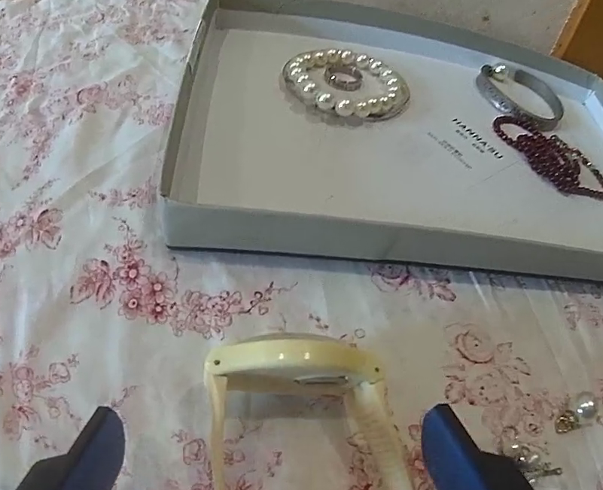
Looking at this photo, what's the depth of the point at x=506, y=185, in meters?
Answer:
About 0.225 m
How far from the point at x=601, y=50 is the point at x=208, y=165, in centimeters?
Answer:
About 41.3 cm
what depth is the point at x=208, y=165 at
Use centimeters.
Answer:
About 19.7 cm
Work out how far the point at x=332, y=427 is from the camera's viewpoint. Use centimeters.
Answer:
About 13.7 cm
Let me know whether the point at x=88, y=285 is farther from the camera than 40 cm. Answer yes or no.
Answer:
No
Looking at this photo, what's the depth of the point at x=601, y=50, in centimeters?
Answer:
About 36.3 cm
